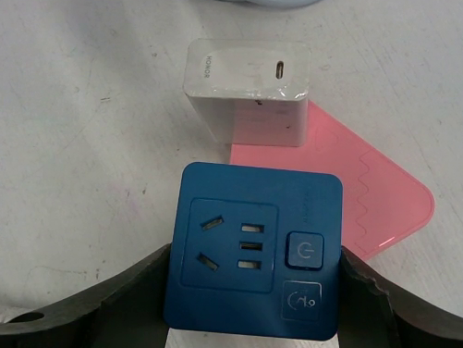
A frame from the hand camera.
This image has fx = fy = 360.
Question: How far is the pink triangular socket block from me, looking through this camera? (Unit: cm)
Answer: 19.6 cm

Question: Camera distance of the blue plug adapter? (Unit: cm)
Answer: 12.4 cm

Question: Roughly how far is the blue plug adapter at (256, 249) from the pink triangular socket block at (387, 204) in the actual scene? (Unit: cm)
Answer: 10.1 cm

Question: Please work out how wide the blue plug adapter is. (Unit: cm)
Answer: 5.6 cm

Question: For my lab report, what is the width of the white charger? (Unit: cm)
Answer: 5.3 cm

